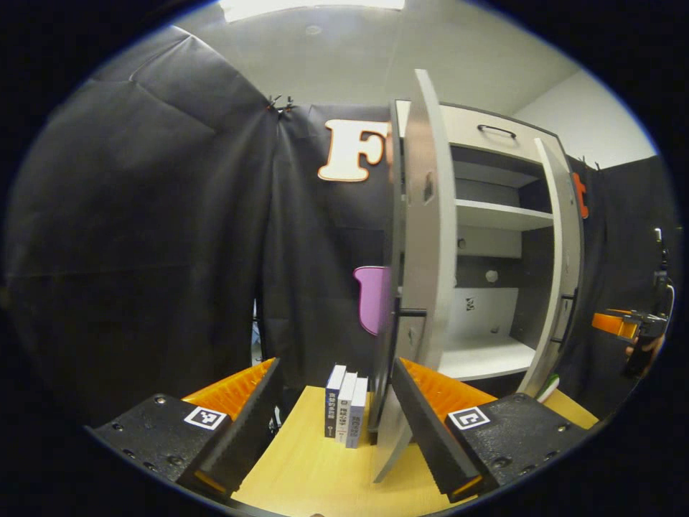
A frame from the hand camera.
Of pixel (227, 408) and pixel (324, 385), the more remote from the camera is pixel (324, 385).
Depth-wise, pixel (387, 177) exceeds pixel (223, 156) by 26.8 centimeters.
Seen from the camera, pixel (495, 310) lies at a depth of 64.7 centimeters.
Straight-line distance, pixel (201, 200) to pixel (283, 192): 36.5 centimeters.
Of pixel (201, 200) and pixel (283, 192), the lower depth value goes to pixel (201, 200).
